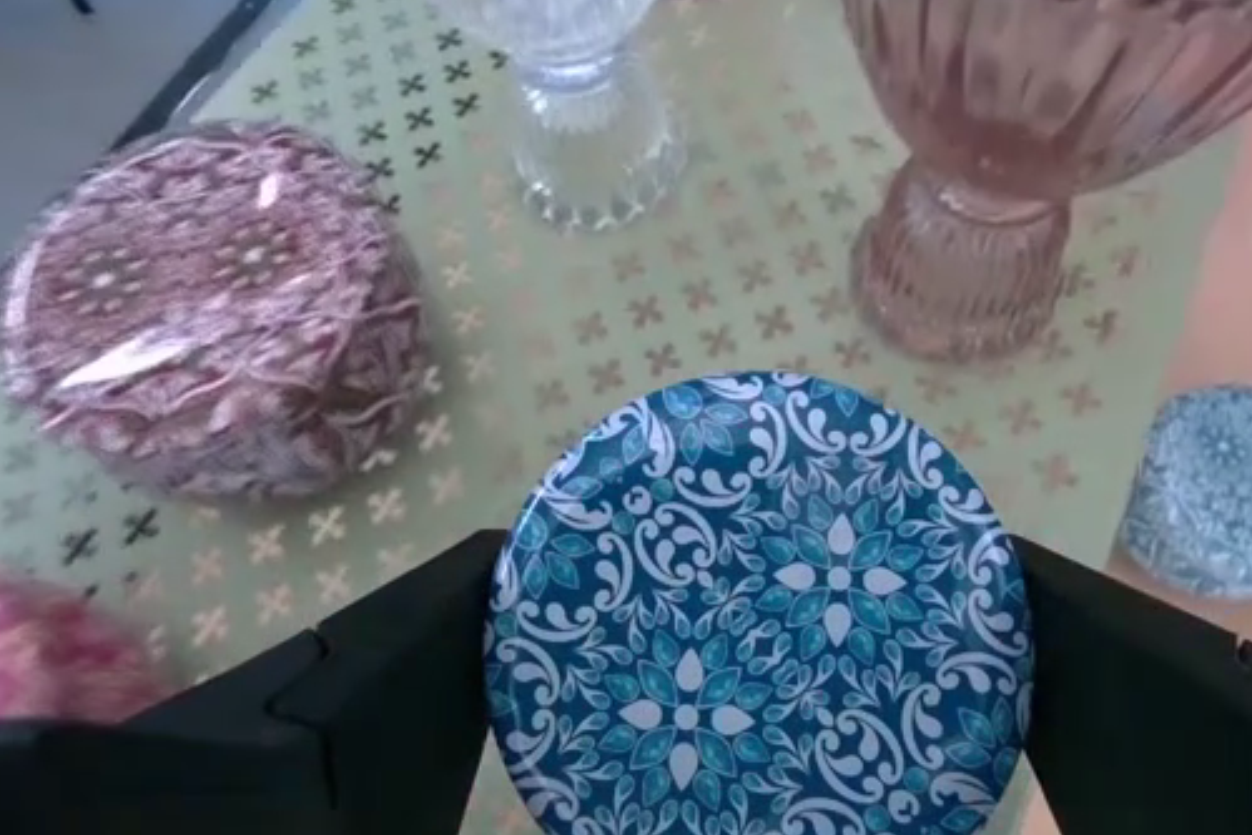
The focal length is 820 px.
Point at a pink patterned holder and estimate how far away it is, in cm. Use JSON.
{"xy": [206, 332], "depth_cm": 11.7}
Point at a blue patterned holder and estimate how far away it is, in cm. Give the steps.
Location: (758, 658)
Endpoints: (493, 621), (1027, 621)
Size in pixels = 1027 - 493 = 534 px
Real size ≈ 5.8 cm
Distance = focal length × real size / size in pixels = 820 × 5.8 / 534 = 8.9 cm
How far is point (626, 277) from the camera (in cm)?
16.2
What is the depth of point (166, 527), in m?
0.148
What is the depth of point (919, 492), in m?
0.088
